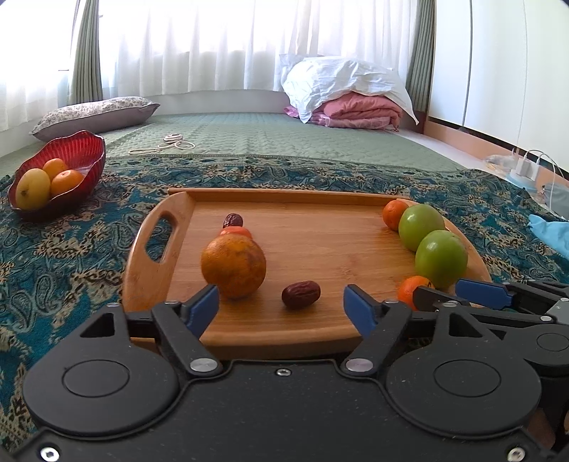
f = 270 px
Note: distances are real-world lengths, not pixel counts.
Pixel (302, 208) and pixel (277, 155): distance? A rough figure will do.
Looks like 30 cm.
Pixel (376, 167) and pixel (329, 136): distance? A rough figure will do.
Looks like 45 cm.
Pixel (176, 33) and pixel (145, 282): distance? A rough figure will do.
Looks like 168 cm.
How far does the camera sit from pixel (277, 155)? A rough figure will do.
Depth: 63 cm.
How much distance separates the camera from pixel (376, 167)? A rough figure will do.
65 cm, roughly.
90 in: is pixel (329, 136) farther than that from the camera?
No
